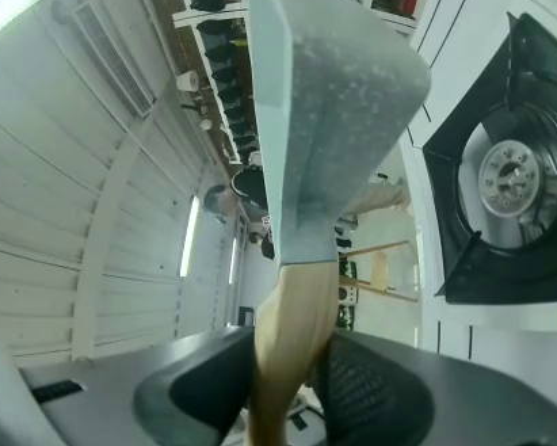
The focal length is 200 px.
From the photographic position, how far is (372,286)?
161.3cm

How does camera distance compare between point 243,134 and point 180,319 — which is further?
point 180,319

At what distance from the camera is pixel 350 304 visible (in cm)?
300.3

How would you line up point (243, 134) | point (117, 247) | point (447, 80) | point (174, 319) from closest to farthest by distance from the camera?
point (447, 80)
point (117, 247)
point (243, 134)
point (174, 319)

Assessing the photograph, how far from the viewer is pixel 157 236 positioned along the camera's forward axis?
2691 mm

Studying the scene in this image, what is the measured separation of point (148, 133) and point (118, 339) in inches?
100.47

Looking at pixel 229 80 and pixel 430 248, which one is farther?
pixel 229 80

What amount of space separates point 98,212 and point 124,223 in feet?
1.424

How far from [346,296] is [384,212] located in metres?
1.546

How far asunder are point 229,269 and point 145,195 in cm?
265.2

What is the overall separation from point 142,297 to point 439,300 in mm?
3052

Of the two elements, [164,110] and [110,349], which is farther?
[164,110]

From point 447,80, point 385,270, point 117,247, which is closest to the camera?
point 447,80

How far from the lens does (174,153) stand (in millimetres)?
2952

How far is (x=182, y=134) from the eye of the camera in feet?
10.206

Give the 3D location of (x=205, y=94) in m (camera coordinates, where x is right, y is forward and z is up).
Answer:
(-0.851, 2.089, 1.493)

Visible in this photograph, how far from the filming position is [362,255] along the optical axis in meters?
2.900

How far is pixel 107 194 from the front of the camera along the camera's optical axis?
1697 millimetres

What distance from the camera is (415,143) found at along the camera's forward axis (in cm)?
38.7

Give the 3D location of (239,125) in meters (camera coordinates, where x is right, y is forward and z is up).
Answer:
(-0.462, 2.252, 1.143)

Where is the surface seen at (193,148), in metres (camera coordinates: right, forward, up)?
(-1.590, 3.552, 1.392)

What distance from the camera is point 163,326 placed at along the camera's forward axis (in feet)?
8.969
